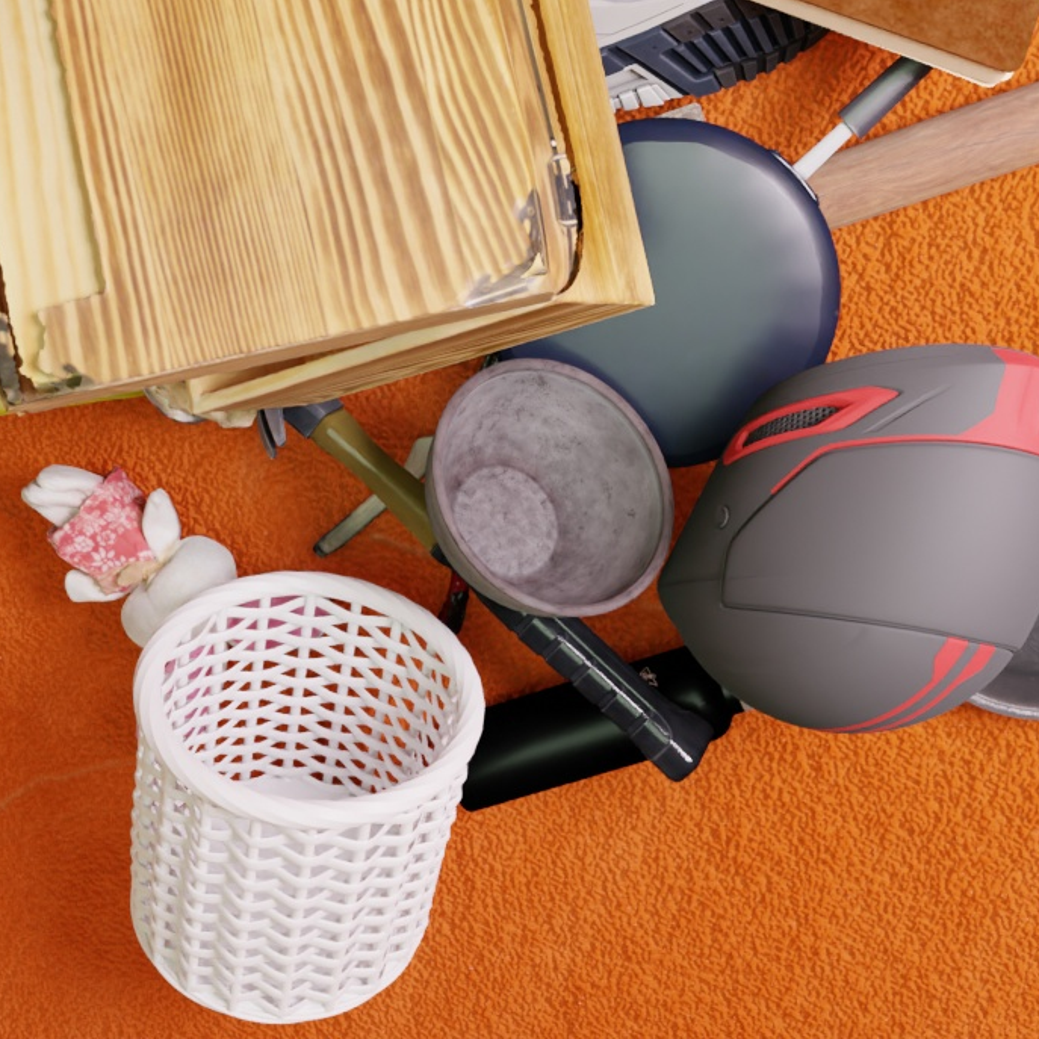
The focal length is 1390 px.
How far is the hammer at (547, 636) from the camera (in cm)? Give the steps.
Opposite edges: (278, 407), (705, 751)
Physical span across the line of sight ~ 31.8 cm
Apparent span = sqrt((705 - 278)**2 + (751 - 407)**2) = 548 px
Depth = focal length * physical span / apparent span = 1390 * 31.8 / 548 = 80.7 cm
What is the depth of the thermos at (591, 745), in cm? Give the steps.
Opposite edges: (463, 788), (739, 703)
Physical span across the line of sight ~ 18.0 cm
Apparent span = sqrt((739 - 463)**2 + (788 - 703)**2) = 289 px
Depth = focal length * physical span / apparent span = 1390 * 18.0 / 289 = 86.6 cm
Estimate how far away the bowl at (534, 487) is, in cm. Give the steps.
Opposite edges: (549, 359), (549, 616)
Physical span across the line of sight ~ 14.1 cm
Apparent span = 616 - 359 = 257 px
Depth = focal length * physical span / apparent span = 1390 * 14.1 / 257 = 76.3 cm
